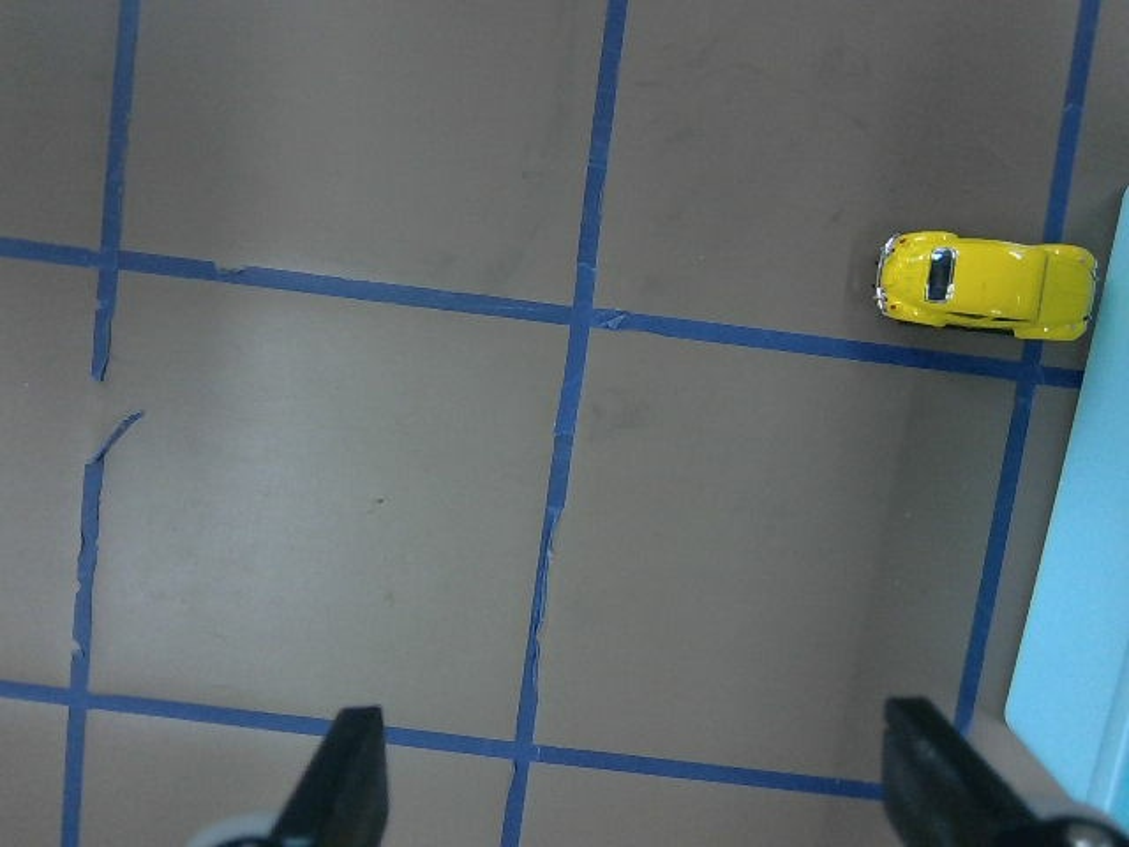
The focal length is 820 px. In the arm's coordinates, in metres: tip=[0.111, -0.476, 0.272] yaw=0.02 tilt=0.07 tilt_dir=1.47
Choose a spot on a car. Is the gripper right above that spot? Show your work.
Car: pixel (939, 277)
Going straight down, the gripper lands at: (588, 509)
Offset right in the picture: about 0.171 m
Offset up in the picture: about 0.115 m
Picture right, in the arm's axes = (cos(yaw), sin(yaw)) = (cos(0.02), sin(0.02)) = (1.000, 0.020)
Picture up, in the arm's axes = (-sin(yaw), cos(yaw)) = (-0.020, 1.000)
Move = offset right * picture right + offset up * picture up = 0.171 * (1.000, 0.020) + 0.115 * (-0.020, 1.000) = (0.169, 0.118) m
New position = tip + move = (0.111, -0.476) + (0.169, 0.118) = (0.280, -0.358) m
Distance to move = sqrt(0.169^2 + 0.118^2) = 0.206 m
Lined up (within 0.02 m)? 0.206 >= 0.02, so no
